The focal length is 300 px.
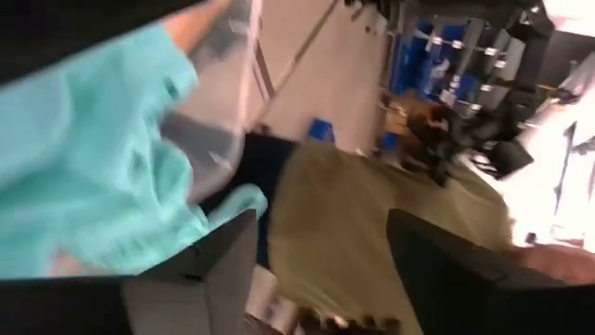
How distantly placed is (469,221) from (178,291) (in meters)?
0.598

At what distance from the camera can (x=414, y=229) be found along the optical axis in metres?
0.087

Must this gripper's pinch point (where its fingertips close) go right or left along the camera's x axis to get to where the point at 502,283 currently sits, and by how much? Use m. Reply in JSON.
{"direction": "right", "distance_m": 0.029}

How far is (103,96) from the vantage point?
0.195 metres

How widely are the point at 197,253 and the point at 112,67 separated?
0.184 metres

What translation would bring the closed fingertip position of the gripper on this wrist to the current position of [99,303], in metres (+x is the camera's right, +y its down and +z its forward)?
(-0.033, -0.003, -0.075)

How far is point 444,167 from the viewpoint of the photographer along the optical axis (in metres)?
0.546

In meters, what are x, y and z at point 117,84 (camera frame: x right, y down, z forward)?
(-0.121, -0.057, 0.199)

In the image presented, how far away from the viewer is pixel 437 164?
21.57 inches

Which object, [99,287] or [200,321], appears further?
[200,321]

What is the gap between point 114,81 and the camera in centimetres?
19.9

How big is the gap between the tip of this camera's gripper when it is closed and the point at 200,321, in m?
0.061

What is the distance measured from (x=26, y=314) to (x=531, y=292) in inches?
2.87

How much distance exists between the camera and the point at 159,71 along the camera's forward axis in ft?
0.695

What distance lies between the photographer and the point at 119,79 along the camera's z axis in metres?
0.200

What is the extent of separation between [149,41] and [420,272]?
219 millimetres

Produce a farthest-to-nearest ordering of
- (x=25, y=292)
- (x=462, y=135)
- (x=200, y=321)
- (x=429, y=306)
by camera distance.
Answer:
(x=462, y=135) → (x=429, y=306) → (x=200, y=321) → (x=25, y=292)

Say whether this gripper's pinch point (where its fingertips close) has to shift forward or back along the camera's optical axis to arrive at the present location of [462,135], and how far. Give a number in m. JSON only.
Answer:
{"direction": "forward", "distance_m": 0.411}

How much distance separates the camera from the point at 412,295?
0.090 m

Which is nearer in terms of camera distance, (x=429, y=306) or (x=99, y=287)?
(x=99, y=287)

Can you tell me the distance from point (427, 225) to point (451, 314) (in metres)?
0.025

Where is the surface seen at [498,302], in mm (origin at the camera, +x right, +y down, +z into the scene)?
(38, 25, 57)

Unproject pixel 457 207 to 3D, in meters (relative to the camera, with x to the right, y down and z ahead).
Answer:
(0.292, 0.069, 0.553)

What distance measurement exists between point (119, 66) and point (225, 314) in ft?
0.638

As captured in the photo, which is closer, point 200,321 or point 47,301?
point 47,301

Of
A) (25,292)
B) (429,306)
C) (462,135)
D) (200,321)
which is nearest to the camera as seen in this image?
(25,292)

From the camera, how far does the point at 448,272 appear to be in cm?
7.2
